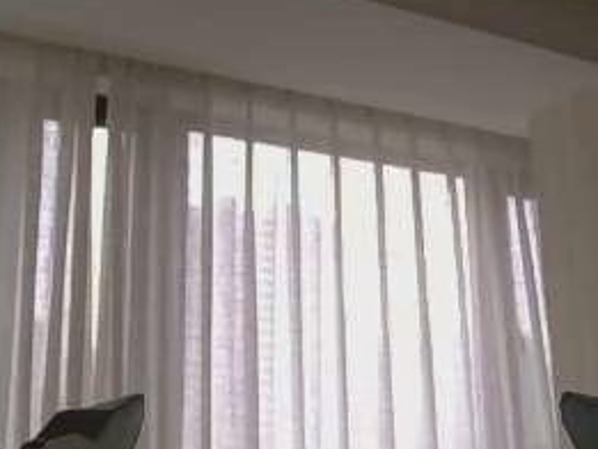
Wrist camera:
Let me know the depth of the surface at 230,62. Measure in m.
2.72 m
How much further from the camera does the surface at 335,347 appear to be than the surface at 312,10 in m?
0.72 m
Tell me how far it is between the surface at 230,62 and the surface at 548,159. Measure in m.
1.08 m
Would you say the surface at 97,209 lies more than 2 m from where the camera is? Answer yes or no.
Yes
